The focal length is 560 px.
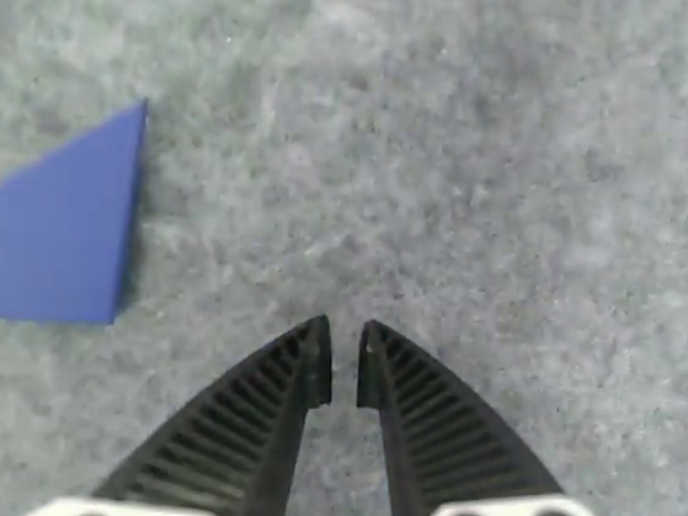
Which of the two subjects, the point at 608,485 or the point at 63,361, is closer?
the point at 63,361

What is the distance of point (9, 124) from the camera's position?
12.0cm

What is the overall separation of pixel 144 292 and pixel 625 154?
12.3 cm

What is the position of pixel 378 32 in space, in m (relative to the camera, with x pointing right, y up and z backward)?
(0.008, 0.053, -0.131)

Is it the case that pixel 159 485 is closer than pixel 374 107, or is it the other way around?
pixel 159 485

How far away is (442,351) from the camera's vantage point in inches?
5.38

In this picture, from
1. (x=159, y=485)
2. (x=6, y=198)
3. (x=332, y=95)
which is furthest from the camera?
(x=332, y=95)

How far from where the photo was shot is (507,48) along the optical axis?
13.7 centimetres

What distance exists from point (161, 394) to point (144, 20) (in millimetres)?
83

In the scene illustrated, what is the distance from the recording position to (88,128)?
0.12 meters

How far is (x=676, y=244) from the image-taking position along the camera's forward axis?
5.76 inches

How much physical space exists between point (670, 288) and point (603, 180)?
0.112ft

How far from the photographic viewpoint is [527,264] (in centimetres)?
14.0

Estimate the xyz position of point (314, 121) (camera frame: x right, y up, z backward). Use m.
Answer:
(-0.007, 0.032, -0.130)

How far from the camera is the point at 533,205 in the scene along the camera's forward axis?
0.14 meters

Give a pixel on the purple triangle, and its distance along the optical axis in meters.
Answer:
(60, 223), 0.111 meters

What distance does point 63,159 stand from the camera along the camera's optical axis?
0.361 feet

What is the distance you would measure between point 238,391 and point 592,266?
9.5cm
